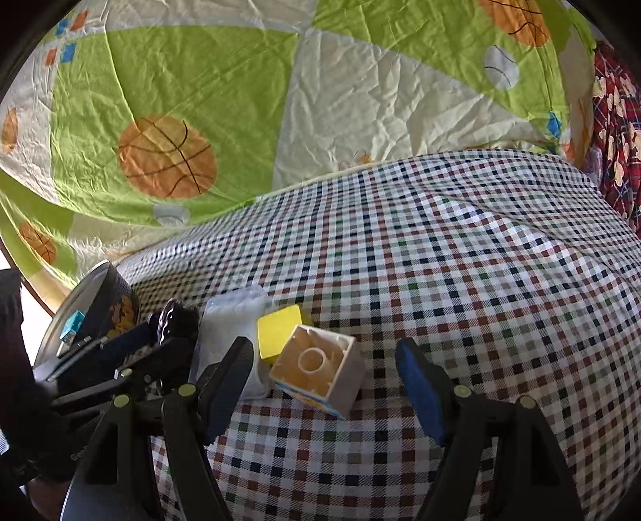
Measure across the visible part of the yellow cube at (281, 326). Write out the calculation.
Real span ≈ 3.4 cm
Endpoints: (259, 347), (300, 308)
Span in the image = √((300 - 259)² + (347 - 308)²) = 57 px
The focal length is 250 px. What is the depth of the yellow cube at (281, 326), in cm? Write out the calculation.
Distance = focal length · real span / span in the image = 250 · 3.4 / 57 = 14.9 cm
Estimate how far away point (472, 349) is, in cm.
12.0
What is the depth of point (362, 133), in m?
0.277
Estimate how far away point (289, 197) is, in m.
0.329
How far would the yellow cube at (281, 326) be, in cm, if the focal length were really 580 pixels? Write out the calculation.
Distance = focal length · real span / span in the image = 580 · 3.4 / 57 = 34.6 cm
